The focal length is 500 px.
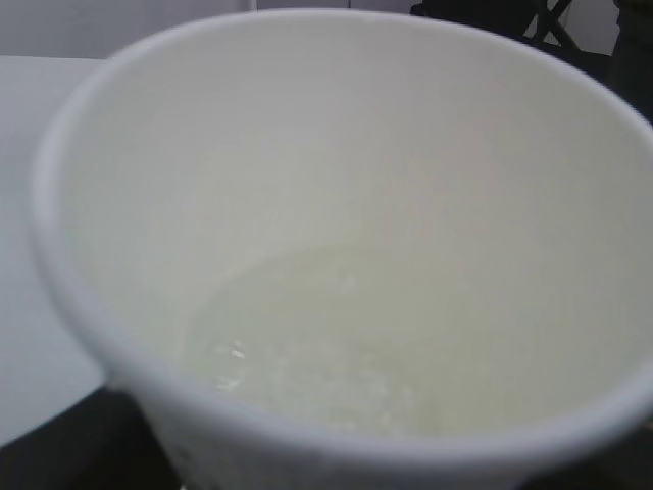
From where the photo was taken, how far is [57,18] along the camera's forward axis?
68.0cm

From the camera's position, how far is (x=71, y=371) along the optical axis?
0.238 meters

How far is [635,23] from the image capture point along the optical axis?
32.0cm

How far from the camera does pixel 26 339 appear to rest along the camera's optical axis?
25.1cm

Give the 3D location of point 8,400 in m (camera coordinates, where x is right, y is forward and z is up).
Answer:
(-0.140, 0.223, -0.076)

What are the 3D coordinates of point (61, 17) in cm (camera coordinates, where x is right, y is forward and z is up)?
(-35.7, 68.3, 28.4)

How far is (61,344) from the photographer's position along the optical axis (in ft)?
0.820

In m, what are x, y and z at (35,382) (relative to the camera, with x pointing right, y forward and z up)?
(-0.133, 0.232, -0.070)

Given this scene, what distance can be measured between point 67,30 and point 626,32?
671 millimetres

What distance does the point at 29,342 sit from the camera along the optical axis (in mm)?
250

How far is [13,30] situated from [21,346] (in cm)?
58.2

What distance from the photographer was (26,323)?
0.850 feet

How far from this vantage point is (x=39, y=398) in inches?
8.88

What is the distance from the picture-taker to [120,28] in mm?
711
